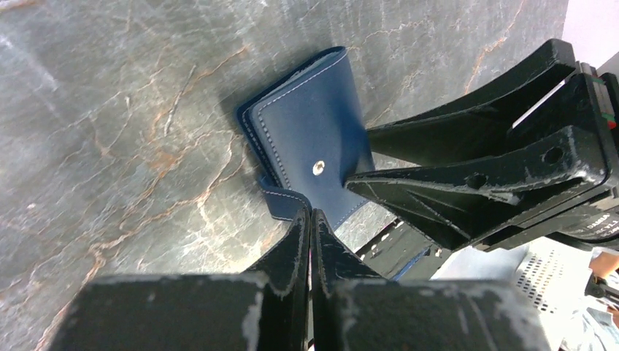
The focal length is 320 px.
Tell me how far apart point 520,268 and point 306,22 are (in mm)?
737

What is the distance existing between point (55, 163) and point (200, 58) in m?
0.071

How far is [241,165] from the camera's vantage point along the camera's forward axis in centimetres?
17.1

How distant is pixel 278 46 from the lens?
6.59 inches

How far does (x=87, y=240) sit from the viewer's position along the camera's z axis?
0.131 m

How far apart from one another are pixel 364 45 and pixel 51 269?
0.205 meters

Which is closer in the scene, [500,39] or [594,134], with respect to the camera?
[594,134]

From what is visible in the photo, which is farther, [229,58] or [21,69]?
[229,58]

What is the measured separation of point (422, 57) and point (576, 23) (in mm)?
456

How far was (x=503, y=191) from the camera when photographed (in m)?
0.140

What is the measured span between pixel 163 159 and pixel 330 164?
9.1 centimetres

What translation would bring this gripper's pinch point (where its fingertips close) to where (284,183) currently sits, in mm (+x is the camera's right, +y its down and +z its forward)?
(-14, -15, 22)

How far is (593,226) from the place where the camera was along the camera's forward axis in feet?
0.520

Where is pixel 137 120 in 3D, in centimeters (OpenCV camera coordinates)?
(-7.4, -2.4, 13.2)

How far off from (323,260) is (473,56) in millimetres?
314

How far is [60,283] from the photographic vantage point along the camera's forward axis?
5.06 inches

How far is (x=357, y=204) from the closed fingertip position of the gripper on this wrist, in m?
0.080

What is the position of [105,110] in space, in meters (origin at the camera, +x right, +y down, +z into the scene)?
(-0.083, -0.026, 0.124)

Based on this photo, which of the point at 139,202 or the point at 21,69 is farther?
the point at 139,202

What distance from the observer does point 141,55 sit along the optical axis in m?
0.127

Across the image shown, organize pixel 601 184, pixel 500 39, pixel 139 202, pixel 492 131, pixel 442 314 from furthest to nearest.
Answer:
pixel 500 39 → pixel 492 131 → pixel 139 202 → pixel 601 184 → pixel 442 314

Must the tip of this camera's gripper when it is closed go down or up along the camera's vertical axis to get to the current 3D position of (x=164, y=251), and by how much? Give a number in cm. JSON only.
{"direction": "down", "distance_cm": 1.8}

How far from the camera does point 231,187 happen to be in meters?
0.171

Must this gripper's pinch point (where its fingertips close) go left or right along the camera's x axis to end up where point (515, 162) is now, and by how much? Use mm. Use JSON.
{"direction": "right", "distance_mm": 91}

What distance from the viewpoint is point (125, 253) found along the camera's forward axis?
0.143m

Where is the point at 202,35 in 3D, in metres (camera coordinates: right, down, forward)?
(-0.050, -0.063, 0.140)

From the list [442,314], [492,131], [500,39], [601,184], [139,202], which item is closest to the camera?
[442,314]
